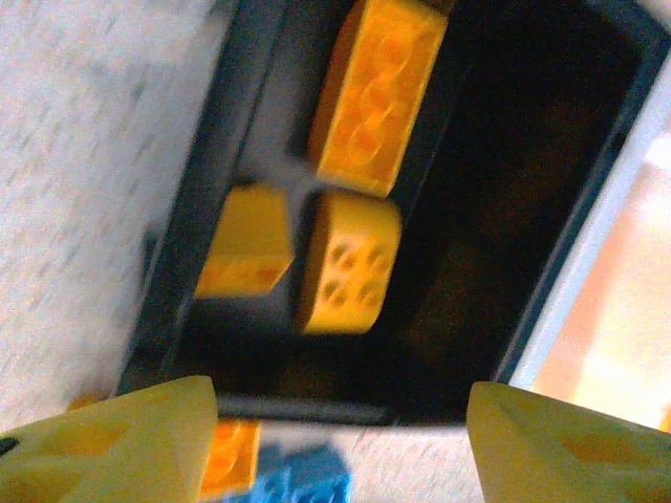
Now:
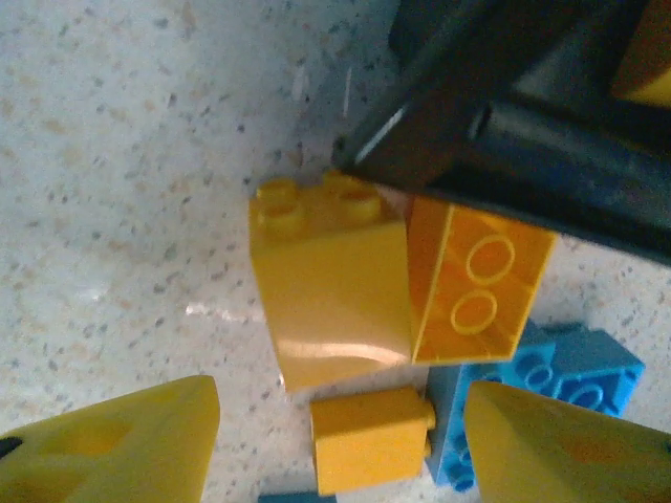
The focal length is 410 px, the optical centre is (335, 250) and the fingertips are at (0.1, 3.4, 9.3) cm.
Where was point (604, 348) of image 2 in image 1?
[328, 463]
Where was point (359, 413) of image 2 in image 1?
out of view
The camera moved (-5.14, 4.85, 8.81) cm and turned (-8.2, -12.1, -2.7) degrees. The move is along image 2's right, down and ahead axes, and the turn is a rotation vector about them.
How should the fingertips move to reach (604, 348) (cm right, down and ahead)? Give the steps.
Same point in image 1: (328, 463)
Lens distortion: small
Corrected for the turn = (328, 463) rotated by (8.2, 12.1, 2.7) degrees = (405, 397)
Parallax in x = 405 - 604 = -199 px
Pixels from centre = 405 - 335 = 70 px
Depth = (focal length * move right - pixels from centre * move ahead) / parallax = (410 * (-5.14) - 70 * 8.81) / (-199) = (-2107.4 - 616.7) / (-199) = -2724.1 / (-199) = 13.7 cm
Right of the camera = (x - centre x) * depth / focal length = (604 - 335) * 13.7 / 410 = 9.0 cm
Down from the camera = (y - centre y) * depth / focal length = (348 - 250) * 13.7 / 410 = 3.3 cm
Offset = (right, down, depth) - fingertips = (9.0, 3.3, 13.7) - (0.1, 3.4, 9.3) = (8.9, -0.1, 4.4) cm
Between the fingers? no
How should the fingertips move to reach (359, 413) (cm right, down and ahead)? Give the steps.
Same point in image 1: out of view, so can't triangulate
Estimated depth ≈ 13.8 cm
Right of the camera = (x - centre x) * depth / focal length = (359 - 335) * 13.8 / 410 = 0.8 cm
Down from the camera = (y - centre y) * depth / focal length = (413 - 250) * 13.8 / 410 = 5.5 cm
Offset = (right, down, depth) - fingertips = (0.8, 5.5, 13.8) - (0.1, 3.4, 9.3) = (0.7, 2.1, 4.5) cm
Between the fingers? no
